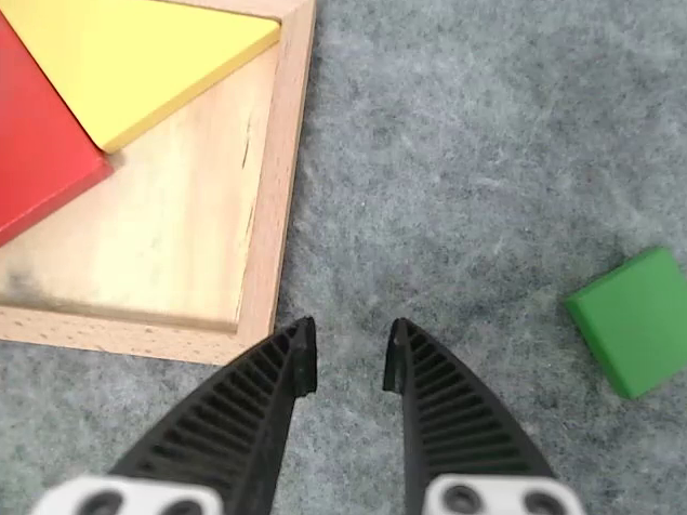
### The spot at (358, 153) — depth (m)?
0.168 m

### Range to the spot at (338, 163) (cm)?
16.7 cm

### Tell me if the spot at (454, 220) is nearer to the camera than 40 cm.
yes

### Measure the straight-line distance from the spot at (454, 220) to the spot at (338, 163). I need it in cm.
4.4 cm

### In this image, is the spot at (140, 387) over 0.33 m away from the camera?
no

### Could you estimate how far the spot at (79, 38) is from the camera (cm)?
15.7 cm

